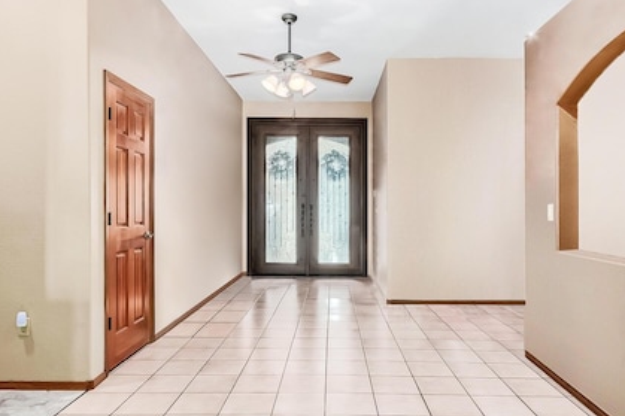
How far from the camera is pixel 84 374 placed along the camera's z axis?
123 inches

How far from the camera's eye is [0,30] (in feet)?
10.1

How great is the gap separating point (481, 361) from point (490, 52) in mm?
3600

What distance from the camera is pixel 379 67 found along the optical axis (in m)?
6.06

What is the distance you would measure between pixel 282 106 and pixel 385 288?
3.79m

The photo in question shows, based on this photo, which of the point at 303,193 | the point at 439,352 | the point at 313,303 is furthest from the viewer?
the point at 303,193

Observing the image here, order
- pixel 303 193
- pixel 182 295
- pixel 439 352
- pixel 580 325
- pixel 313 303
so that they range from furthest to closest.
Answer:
pixel 303 193, pixel 313 303, pixel 182 295, pixel 439 352, pixel 580 325

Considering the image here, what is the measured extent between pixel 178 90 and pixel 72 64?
5.76ft

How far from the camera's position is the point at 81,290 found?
3.09 meters

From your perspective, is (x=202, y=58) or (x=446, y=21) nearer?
(x=446, y=21)

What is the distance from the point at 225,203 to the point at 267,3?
3.41 metres

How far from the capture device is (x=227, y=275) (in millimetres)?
6964

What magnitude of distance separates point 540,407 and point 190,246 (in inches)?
146

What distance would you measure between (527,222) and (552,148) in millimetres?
729

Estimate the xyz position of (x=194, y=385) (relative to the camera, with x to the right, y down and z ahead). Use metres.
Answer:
(-0.77, 1.18, 3.20)

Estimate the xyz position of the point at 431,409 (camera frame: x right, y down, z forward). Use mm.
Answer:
(708, 1184, 2739)

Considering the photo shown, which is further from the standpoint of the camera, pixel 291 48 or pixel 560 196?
pixel 291 48

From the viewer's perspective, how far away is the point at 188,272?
5.14m

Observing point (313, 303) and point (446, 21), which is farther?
point (313, 303)

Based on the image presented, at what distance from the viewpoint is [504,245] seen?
553cm

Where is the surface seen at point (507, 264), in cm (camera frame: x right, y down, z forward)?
(237, 68, 554)

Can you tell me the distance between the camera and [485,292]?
5.56 metres

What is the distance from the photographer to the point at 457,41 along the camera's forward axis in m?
4.98
